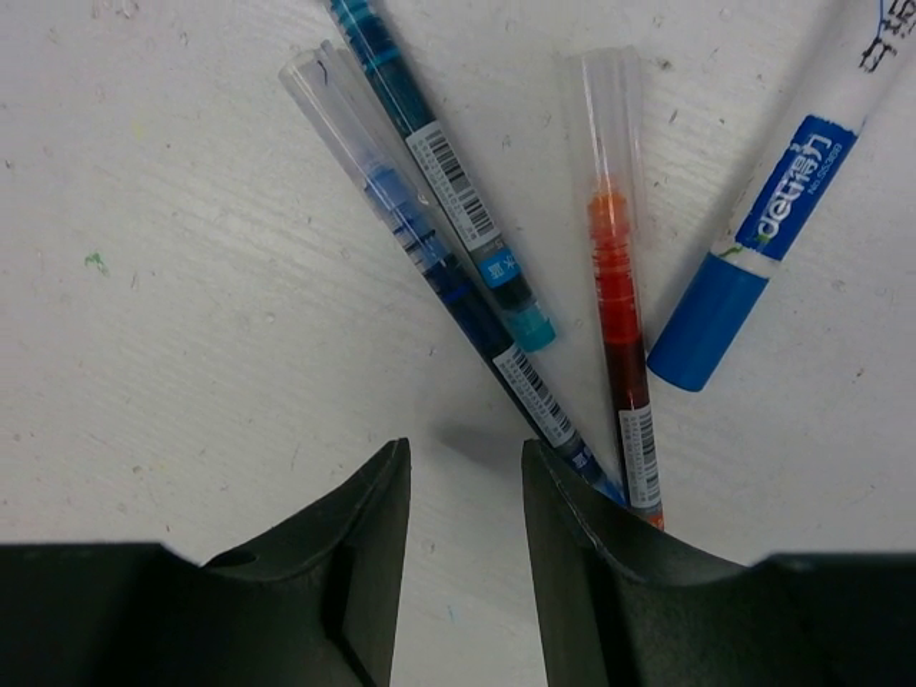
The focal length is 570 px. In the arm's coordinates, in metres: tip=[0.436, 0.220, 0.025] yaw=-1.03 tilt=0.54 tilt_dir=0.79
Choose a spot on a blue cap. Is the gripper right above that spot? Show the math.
Blue cap: pixel (723, 292)
Spot straight below the gripper: (469, 403)
Gap right in the image ≈ 0.060 m
Gap up in the image ≈ 0.036 m
Image right, in the arm's axes = (cos(yaw), sin(yaw)) = (cos(-1.03), sin(-1.03)) = (0.515, -0.857)
Image up, in the arm's axes = (-sin(yaw), cos(yaw)) = (0.857, 0.515)
Move = gap right * image right + gap up * image up = 0.060 * (0.515, -0.857) + 0.036 * (0.857, 0.515) = (0.062, -0.033) m
Target = tip + move = (0.436, 0.220) + (0.062, -0.033) = (0.498, 0.187) m
Distance to move = sqrt(0.062^2 + (-0.033)^2) = 0.070 m
Lined up (within 0.02 m)? 0.070 >= 0.02, so no
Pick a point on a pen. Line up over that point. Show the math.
Pen: pixel (869, 42)
Spot straight below the gripper: (469, 403)
Gap right in the image ≈ 0.083 m
Gap up in the image ≈ 0.088 m
Image right, in the arm's axes = (cos(yaw), sin(yaw)) = (cos(-1.03), sin(-1.03)) = (0.515, -0.857)
Image up, in the arm's axes = (-sin(yaw), cos(yaw)) = (0.857, 0.515)
Move = gap right * image right + gap up * image up = 0.083 * (0.515, -0.857) + 0.088 * (0.857, 0.515) = (0.118, -0.026) m
Target = tip + move = (0.436, 0.220) + (0.118, -0.026) = (0.554, 0.194) m
Distance to move = sqrt(0.118^2 + (-0.026)^2) = 0.121 m
Lined up before moving (within 0.02 m)? 0.121 >= 0.02, so no
